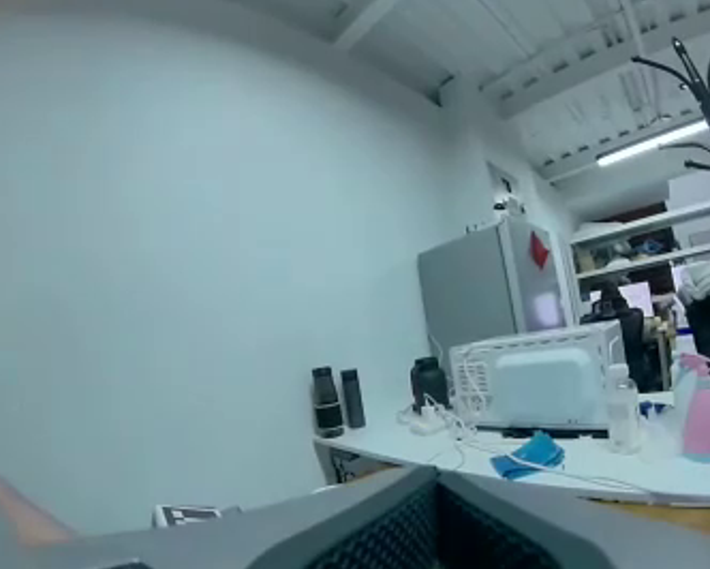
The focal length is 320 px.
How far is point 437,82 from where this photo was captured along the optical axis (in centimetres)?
210.3

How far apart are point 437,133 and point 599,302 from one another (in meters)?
1.700

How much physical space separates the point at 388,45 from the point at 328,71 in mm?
568

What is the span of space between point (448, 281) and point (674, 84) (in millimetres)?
2693

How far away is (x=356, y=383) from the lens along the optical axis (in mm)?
1159

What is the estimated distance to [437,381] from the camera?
110.7 cm

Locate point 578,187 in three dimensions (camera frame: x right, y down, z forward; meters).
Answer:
(2.539, -1.205, 3.114)

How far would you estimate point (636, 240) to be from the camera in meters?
2.793

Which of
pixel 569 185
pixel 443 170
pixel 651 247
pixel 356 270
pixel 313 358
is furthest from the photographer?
pixel 569 185

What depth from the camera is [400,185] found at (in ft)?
5.522

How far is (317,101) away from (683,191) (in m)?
3.879

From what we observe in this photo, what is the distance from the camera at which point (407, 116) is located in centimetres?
185.7

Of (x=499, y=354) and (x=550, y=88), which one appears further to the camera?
(x=550, y=88)

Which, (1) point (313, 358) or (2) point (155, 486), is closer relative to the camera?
(2) point (155, 486)

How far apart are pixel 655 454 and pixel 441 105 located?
93.13 inches

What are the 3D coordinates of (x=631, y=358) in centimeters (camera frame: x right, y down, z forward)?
(186.7, 49.5, 164.6)

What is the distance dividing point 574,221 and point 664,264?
135.1 centimetres

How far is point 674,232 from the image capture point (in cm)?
264.1

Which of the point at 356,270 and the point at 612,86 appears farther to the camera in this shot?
the point at 612,86

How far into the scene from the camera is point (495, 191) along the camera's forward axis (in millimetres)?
1862

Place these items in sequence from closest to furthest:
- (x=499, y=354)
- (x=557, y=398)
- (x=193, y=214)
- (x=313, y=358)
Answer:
(x=557, y=398), (x=499, y=354), (x=193, y=214), (x=313, y=358)

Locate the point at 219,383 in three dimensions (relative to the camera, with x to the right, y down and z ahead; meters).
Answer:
(-0.437, 0.304, 0.996)

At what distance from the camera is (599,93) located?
1.953 meters
